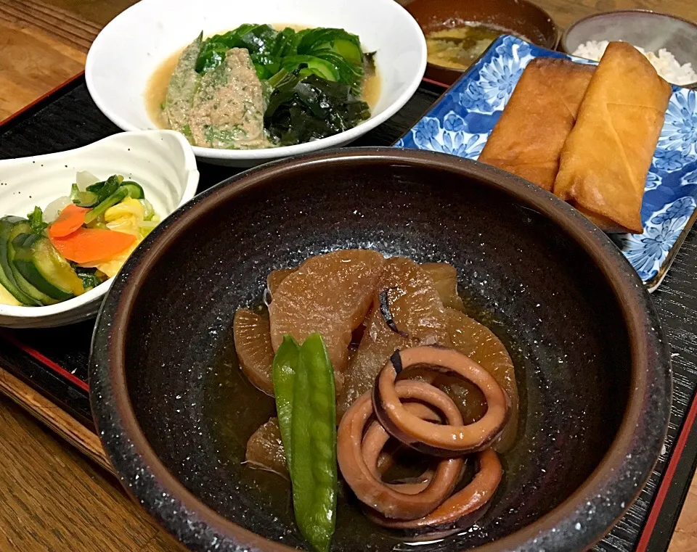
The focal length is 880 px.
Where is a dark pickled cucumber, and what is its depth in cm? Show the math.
Position in the image: (45, 267)
Opposite edges: (14, 238), (74, 296)
Apparent span = sqrt((74 - 14)**2 + (296 - 238)**2) = 83 px
True span ~ 3.7 cm
Distance = focal length * true span / apparent span = 880 * 3.7 / 83 = 39.2 cm
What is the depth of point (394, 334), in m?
0.33
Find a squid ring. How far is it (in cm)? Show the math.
Position in the image: (373, 482)
Opposite edges: (393, 388), (402, 518)
Apparent span = sqrt((402 - 393)**2 + (518 - 388)**2) = 130 px
True span ~ 4.4 cm
Distance = focal length * true span / apparent span = 880 * 4.4 / 130 = 29.8 cm
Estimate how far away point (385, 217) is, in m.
0.38
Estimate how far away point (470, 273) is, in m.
0.37
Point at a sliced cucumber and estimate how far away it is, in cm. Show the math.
Position in the image: (17, 273)
Opposite edges: (12, 225), (38, 304)
Apparent span = sqrt((38 - 12)**2 + (304 - 225)**2) = 83 px
True span ~ 3.8 cm
Distance = focal length * true span / apparent span = 880 * 3.8 / 83 = 40.3 cm
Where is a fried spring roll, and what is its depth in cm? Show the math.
Position in the image: (615, 141)
Opposite edges: (596, 223), (634, 48)
Apparent span = sqrt((634 - 596)**2 + (223 - 48)**2) = 179 px
True span ~ 9.2 cm
Distance = focal length * true span / apparent span = 880 * 9.2 / 179 = 45.2 cm
